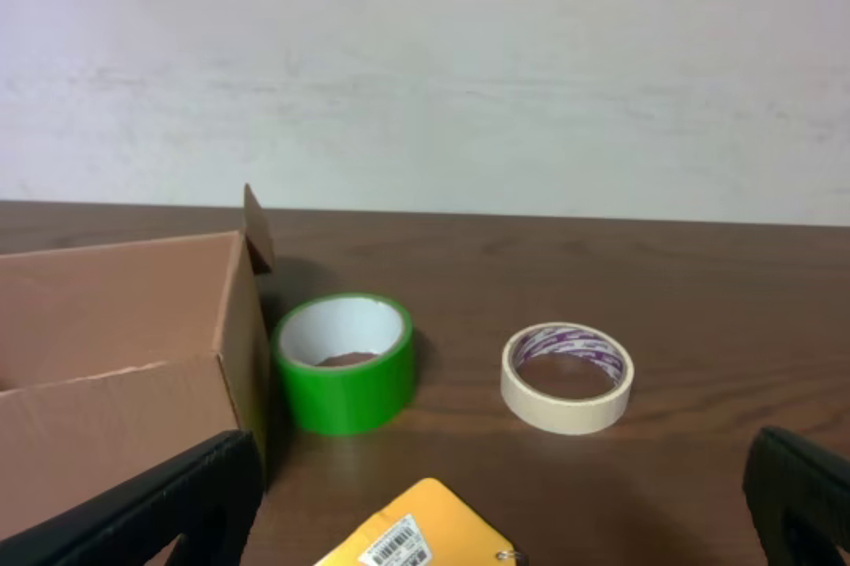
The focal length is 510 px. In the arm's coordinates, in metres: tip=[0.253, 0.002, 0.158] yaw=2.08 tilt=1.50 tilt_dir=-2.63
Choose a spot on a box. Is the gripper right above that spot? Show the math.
Box: pixel (134, 346)
Where the gripper would land: below the image
Error right in the image: about -0.250 m
Error up in the image: about 0.214 m
Image right, in the arm's axes = (cos(yaw), sin(yaw)) = (cos(2.08), sin(2.08)) = (-0.487, 0.873)
Image up, in the arm's axes = (-sin(yaw), cos(yaw)) = (-0.873, -0.487)
Move = error right * image right + error up * image up = -0.250 * (-0.487, 0.873) + 0.214 * (-0.873, -0.487) = (-0.065, -0.322) m
Goal = tip + move = (0.253, 0.002) + (-0.065, -0.322) = (0.188, -0.320) m
Distance to move = sqrt((-0.065)^2 + (-0.322)^2) = 0.328 m
Lined up (within 0.02 m)? 0.328 >= 0.02, so no
